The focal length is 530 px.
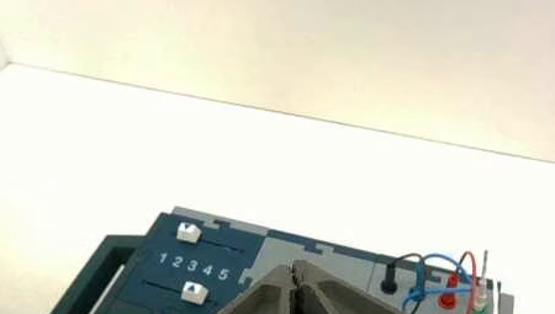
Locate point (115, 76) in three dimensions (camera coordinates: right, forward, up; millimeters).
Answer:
(-257, 832, 127)

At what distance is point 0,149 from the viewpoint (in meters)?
0.741

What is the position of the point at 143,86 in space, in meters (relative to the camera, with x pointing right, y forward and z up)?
(-0.210, 0.822, 0.109)

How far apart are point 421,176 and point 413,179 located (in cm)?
1.1

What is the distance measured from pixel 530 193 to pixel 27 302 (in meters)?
0.567

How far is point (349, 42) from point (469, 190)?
0.725ft

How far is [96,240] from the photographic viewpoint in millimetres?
602

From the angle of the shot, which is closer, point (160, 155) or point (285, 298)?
point (285, 298)

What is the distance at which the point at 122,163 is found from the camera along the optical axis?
0.697m

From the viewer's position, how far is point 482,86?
598 millimetres

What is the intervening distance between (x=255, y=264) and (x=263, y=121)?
315mm

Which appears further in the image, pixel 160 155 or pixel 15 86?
pixel 15 86

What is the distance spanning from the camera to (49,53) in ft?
2.820

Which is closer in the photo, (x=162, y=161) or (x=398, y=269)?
(x=398, y=269)

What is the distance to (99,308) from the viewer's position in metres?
0.431

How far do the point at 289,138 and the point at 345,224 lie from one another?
0.165 m

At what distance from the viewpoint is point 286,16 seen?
63.8cm

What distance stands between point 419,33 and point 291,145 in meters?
0.211

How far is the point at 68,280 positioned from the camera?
1.844 ft

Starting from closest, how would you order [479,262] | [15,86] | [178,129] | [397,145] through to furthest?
[479,262], [397,145], [178,129], [15,86]

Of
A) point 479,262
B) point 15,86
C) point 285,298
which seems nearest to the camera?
point 285,298

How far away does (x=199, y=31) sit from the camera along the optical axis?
0.705m

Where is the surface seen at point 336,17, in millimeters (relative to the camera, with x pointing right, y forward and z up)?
(67, 614, 160)
